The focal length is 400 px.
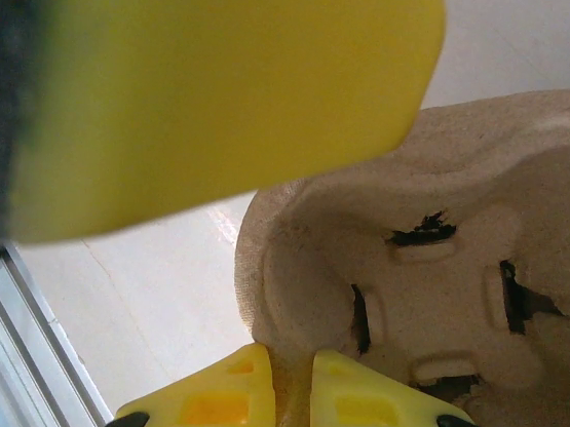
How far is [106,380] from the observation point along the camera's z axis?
251 mm

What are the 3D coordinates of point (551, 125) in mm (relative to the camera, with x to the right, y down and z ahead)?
(52, -17, 79)

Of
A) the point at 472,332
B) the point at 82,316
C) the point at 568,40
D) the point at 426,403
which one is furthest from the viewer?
the point at 82,316

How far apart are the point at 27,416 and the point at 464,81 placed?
343mm

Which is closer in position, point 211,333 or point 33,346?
point 211,333

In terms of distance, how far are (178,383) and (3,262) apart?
27.4 cm

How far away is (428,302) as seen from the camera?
0.384 feet

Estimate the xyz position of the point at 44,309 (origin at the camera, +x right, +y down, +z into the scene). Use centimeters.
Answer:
(-16.2, 6.5, 26.8)

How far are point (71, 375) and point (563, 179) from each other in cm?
29.1

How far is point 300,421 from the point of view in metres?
0.089

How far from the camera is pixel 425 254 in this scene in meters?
0.114

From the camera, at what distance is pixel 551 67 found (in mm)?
165

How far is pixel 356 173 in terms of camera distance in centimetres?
8.7

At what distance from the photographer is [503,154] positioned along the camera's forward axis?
82mm

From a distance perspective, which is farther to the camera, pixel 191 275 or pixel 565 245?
pixel 191 275

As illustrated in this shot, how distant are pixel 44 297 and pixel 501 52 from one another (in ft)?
0.978

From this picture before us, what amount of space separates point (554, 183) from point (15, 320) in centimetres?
32.3

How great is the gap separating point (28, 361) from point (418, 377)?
0.905 ft

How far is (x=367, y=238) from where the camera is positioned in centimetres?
11.3

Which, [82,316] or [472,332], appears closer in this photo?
[472,332]

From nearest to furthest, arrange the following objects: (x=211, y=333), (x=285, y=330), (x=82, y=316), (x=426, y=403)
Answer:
(x=426, y=403), (x=285, y=330), (x=211, y=333), (x=82, y=316)

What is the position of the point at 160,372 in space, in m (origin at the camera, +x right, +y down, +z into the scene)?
(-0.074, 0.094, 0.236)

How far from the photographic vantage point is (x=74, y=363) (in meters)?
0.261
